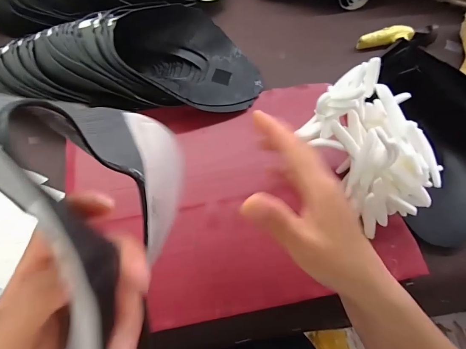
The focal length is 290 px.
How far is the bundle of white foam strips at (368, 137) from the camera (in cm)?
32.0
